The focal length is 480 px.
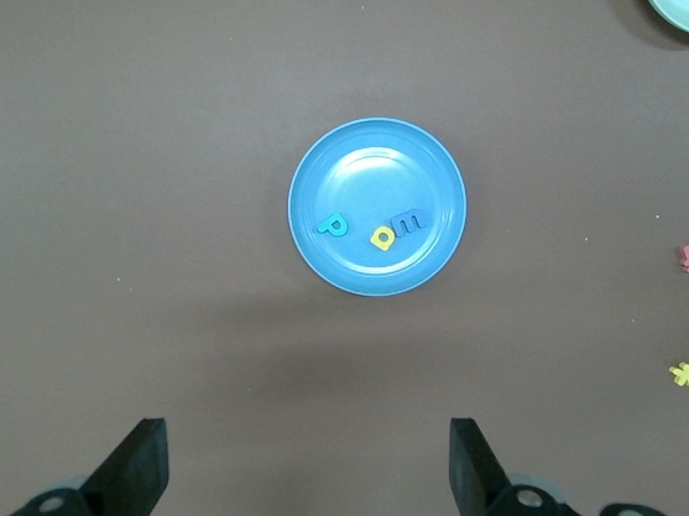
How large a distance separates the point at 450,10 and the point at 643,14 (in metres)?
0.216

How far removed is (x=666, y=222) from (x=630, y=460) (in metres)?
0.302

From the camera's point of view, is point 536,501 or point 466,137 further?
point 466,137

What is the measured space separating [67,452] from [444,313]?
492 millimetres

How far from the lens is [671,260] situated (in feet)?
1.879

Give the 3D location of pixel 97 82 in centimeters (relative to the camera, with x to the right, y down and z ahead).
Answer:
(-27.5, -19.5, 52.2)

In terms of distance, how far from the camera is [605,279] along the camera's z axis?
0.574 m

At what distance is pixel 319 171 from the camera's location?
534 mm

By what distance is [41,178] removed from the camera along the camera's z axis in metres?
0.536

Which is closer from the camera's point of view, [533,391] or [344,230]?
[344,230]

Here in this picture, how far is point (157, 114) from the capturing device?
529 millimetres

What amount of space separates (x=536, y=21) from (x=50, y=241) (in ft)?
1.988

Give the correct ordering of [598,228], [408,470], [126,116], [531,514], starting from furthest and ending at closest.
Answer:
[408,470]
[598,228]
[126,116]
[531,514]

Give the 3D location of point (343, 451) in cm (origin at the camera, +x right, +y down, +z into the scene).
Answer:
(-0.2, 23.9, 59.7)

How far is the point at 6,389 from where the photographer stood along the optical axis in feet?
1.880

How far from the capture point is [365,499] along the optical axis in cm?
60.7

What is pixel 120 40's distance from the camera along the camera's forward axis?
1.694ft

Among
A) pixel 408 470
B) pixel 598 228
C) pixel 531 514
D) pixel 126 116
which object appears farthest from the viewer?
pixel 408 470

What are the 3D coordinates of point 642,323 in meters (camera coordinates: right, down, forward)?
(0.363, 0.080, 0.584)

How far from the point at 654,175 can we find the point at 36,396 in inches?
30.78

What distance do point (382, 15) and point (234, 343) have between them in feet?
1.348

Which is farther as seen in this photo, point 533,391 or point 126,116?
point 533,391

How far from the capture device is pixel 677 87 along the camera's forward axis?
1.774 feet
